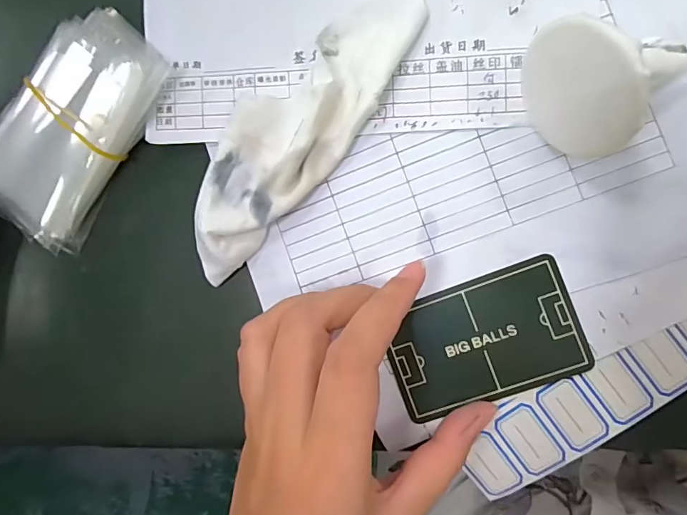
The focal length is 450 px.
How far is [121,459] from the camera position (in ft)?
3.748

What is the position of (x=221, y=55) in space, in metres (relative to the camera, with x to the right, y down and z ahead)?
(-0.058, -0.097, 0.220)

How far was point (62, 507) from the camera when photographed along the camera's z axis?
1212 millimetres

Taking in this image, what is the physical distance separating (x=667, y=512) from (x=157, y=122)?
1.279 feet

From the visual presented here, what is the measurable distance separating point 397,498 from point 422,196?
0.411 feet

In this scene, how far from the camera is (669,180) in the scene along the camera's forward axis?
0.177m

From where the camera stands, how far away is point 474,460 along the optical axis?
0.204m

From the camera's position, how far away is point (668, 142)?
177 mm

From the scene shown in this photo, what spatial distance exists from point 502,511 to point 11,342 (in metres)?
0.317

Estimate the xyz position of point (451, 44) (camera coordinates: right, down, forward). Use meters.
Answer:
(0.048, -0.095, 0.195)

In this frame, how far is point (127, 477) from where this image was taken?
3.834 feet

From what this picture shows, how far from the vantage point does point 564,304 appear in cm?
19.0

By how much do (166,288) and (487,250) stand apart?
0.182 meters

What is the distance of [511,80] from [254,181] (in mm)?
125

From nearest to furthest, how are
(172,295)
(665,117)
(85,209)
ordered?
(665,117) → (85,209) → (172,295)

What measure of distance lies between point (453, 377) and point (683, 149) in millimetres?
138

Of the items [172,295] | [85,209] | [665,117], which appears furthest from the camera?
[172,295]

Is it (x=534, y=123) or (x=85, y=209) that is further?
(x=85, y=209)

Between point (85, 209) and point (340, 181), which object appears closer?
point (340, 181)

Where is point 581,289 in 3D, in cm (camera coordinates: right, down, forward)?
(10.3, 1.4, 18.8)

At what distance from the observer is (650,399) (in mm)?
184

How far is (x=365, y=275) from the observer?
210 millimetres
